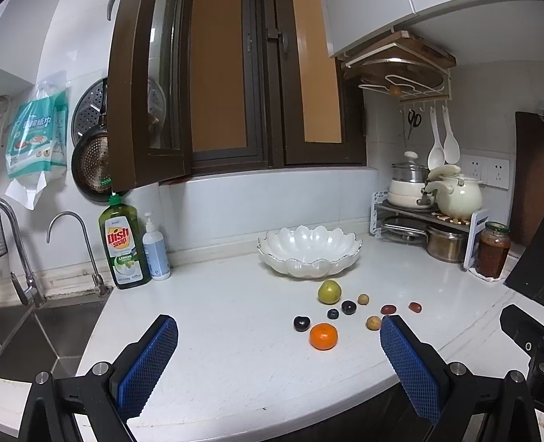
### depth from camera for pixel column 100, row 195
57 centimetres

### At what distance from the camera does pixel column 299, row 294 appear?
51 centimetres

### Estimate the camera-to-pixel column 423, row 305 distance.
42 centimetres

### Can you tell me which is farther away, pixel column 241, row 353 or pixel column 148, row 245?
pixel column 148, row 245

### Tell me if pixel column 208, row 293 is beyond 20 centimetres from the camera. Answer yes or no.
yes

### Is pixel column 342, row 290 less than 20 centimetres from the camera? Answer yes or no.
no

